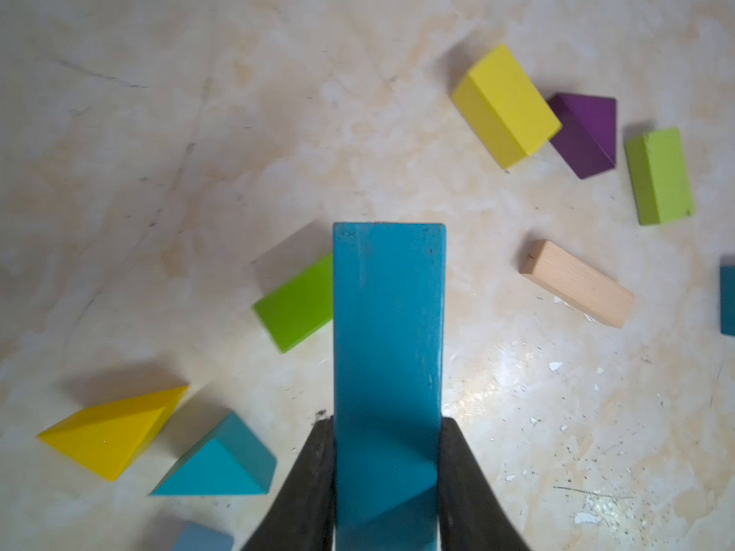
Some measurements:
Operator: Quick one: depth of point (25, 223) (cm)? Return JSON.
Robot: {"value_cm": 17.7}
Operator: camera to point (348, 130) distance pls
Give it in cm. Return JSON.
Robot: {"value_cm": 19.5}
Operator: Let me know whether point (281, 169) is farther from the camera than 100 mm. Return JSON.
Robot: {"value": true}
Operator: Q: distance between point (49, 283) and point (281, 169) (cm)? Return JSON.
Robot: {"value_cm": 14.1}
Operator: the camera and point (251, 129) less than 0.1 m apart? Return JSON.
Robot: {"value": false}
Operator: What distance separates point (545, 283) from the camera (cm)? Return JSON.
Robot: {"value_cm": 19.7}
